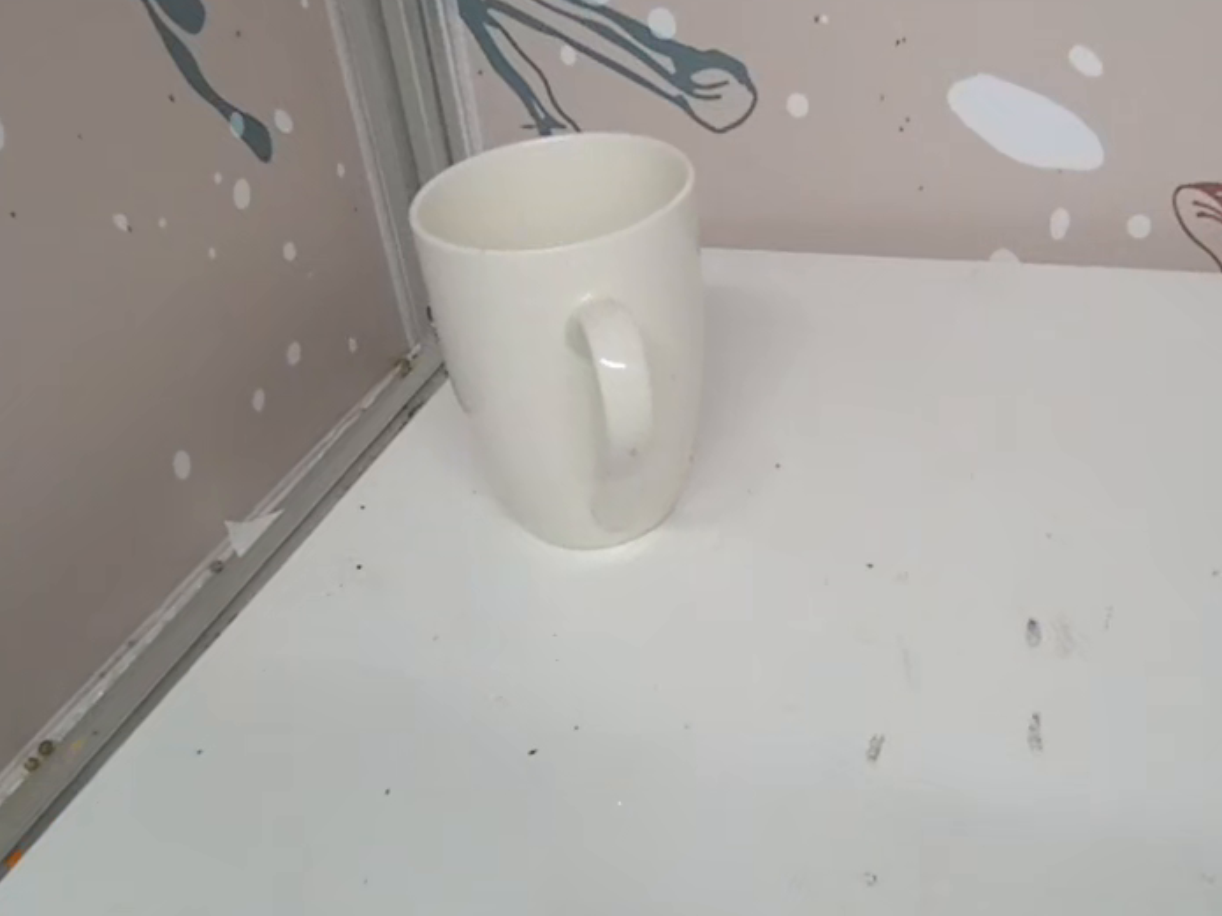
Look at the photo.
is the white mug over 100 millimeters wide Nope.
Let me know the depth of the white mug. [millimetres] 322 millimeters.
